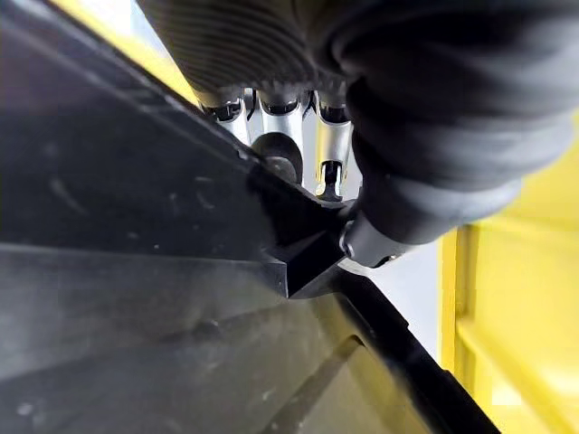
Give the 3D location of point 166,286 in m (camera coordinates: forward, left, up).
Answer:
(0.072, 0.033, -0.014)

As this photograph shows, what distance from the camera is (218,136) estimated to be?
7.0cm

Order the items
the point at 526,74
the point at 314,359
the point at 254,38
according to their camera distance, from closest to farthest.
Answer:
the point at 526,74 < the point at 254,38 < the point at 314,359

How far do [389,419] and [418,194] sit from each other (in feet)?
0.285

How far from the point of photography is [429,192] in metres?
0.067

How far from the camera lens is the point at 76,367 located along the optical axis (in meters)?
0.051

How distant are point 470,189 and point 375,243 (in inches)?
1.33

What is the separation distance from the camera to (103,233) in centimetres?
6.3

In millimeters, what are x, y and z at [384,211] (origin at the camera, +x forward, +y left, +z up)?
(79, -25, 6)

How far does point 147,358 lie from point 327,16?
0.077m

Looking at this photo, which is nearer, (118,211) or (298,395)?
(118,211)

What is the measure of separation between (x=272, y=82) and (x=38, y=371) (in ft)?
0.299

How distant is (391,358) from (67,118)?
0.126 meters

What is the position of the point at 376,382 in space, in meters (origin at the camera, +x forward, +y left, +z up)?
(0.109, -0.031, -0.057)

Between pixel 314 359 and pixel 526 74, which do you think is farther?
pixel 314 359

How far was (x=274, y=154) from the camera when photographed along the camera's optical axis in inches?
5.41

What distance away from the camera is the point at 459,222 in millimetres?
73

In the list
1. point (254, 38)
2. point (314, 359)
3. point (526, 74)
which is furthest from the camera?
point (314, 359)

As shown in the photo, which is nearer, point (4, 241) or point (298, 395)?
point (4, 241)

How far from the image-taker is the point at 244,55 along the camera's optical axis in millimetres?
75

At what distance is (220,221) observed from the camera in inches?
3.27

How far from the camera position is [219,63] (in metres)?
0.082

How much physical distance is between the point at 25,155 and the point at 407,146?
7.2 cm
